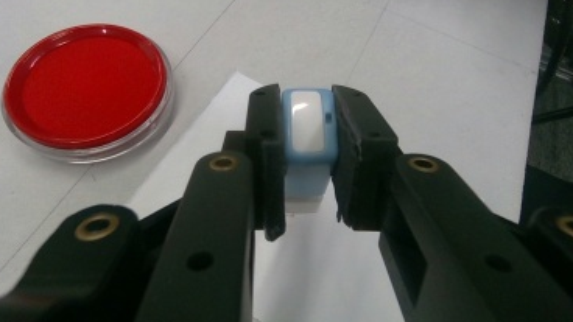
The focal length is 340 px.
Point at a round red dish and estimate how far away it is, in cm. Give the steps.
Location: (86, 87)
Edge pixels: (5, 87), (165, 87)
Apparent size = 165 - 5 = 160 px
Real size ~ 7.5 cm
Distance = focal length * real size / apparent size = 340 * 7.5 / 160 = 15.9 cm
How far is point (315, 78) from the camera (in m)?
0.200
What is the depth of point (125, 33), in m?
0.183
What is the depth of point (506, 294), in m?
0.047
